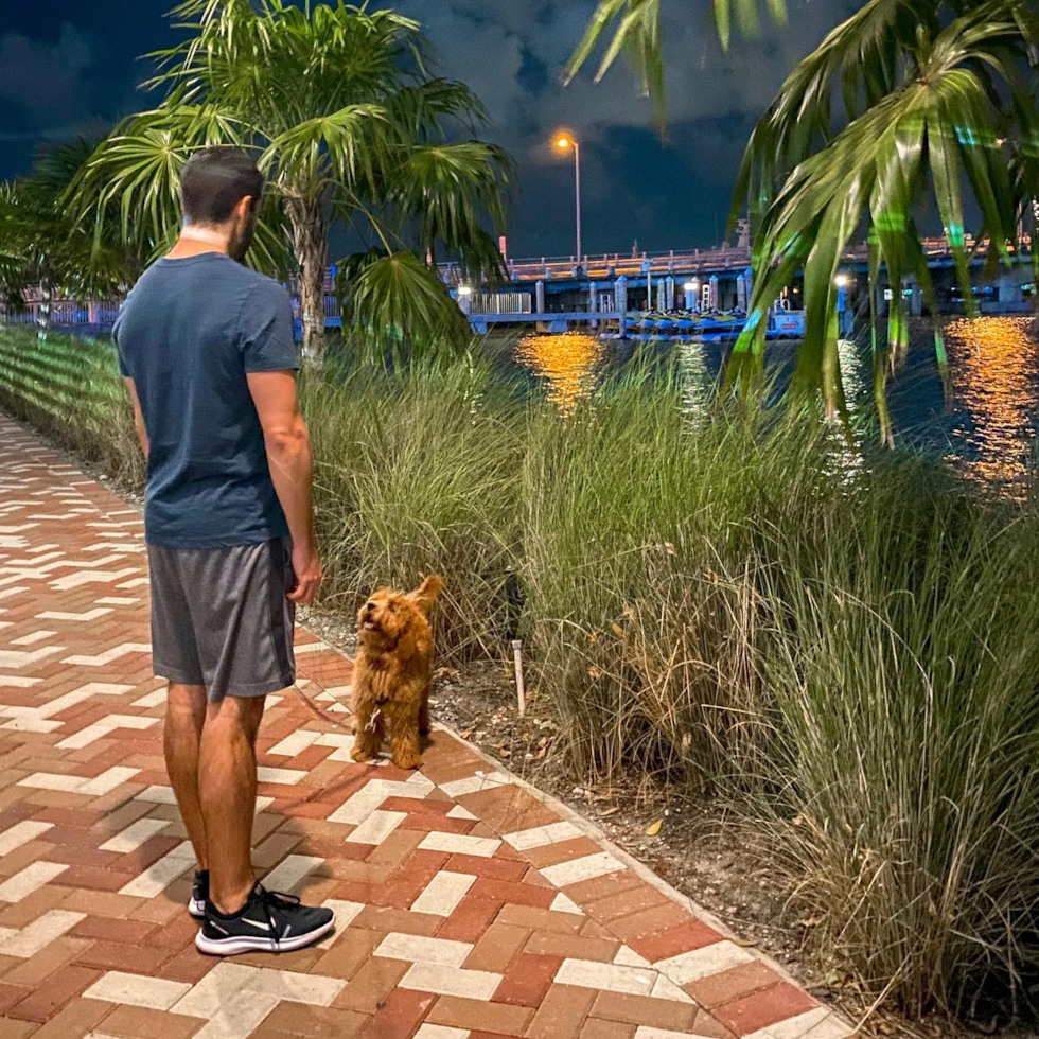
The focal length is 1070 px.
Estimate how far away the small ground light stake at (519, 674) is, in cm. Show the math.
Opposite edges: (516, 640), (521, 718)
Physical size: about 28.8 cm
Size in pixels = sqrt((521 - 516)^2 + (718 - 640)^2) = 78 px
Depth = focal length * physical size / size in pixels = 1070 * 28.8 / 78 = 395.1 cm
